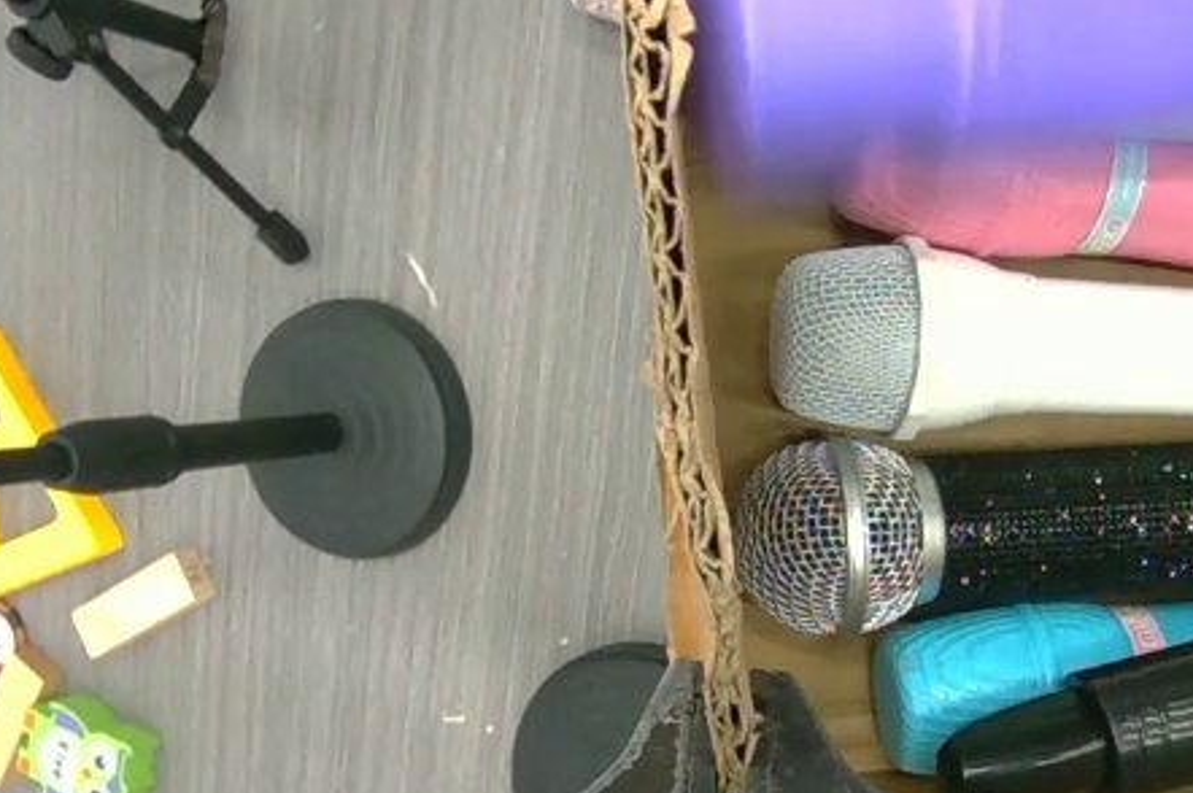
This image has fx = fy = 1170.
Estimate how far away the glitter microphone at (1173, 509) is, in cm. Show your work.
True span: about 3.9 cm
Endpoints: (1168, 446), (1181, 600)
Span in the image = sqrt((1181 - 1168)^2 + (600 - 446)^2) = 155 px
Depth = focal length * true span / span in the image = 1170 * 3.9 / 155 = 29.4 cm
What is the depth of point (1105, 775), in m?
0.263
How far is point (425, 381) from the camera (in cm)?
47.1
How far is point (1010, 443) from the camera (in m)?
0.299
